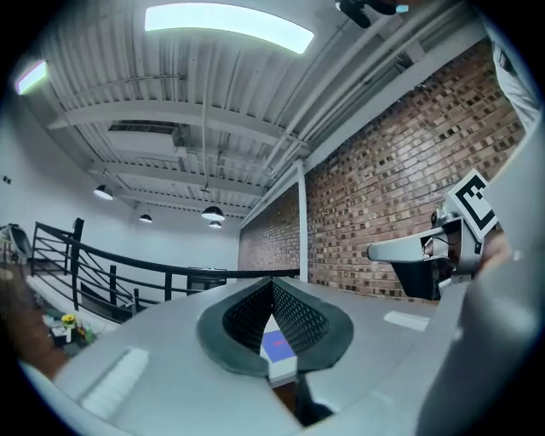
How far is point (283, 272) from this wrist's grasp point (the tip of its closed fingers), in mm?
1536

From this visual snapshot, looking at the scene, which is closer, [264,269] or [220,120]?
[220,120]

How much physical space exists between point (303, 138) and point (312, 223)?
1148 mm

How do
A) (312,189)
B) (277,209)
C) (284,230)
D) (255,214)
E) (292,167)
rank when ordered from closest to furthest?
(312,189) → (292,167) → (284,230) → (277,209) → (255,214)

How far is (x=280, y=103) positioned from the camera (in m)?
1.401

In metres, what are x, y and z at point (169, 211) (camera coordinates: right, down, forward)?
(-4.622, -0.207, 4.868)

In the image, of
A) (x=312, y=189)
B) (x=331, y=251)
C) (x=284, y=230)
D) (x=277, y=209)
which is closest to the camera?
(x=331, y=251)

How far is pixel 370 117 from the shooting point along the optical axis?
0.934m

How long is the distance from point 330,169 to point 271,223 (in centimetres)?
188.1

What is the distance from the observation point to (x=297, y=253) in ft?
6.046

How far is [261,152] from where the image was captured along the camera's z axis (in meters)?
2.349

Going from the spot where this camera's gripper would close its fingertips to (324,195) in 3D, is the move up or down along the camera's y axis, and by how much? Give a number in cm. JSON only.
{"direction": "up", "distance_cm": 30.9}

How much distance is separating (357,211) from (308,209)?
2.484 ft

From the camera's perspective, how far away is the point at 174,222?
4904 millimetres

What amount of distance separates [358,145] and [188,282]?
307.04 inches

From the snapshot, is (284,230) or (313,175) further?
(284,230)

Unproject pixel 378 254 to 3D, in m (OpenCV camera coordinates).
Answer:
(0.141, 0.051, 0.140)

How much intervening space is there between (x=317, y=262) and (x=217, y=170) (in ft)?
9.331

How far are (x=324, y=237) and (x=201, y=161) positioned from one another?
2384 mm

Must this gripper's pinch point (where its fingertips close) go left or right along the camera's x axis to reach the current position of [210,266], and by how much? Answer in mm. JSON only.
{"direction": "left", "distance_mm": 2778}

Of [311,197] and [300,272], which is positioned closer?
[300,272]

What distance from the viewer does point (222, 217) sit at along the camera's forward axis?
274.4cm

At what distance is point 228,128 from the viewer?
145.5cm

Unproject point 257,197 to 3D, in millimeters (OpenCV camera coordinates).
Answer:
(-432, -533, 3536)

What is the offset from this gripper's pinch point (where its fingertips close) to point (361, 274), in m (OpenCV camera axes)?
(0.750, 0.449, 0.813)

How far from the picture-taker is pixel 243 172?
298.5cm

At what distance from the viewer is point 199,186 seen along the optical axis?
116.84 inches
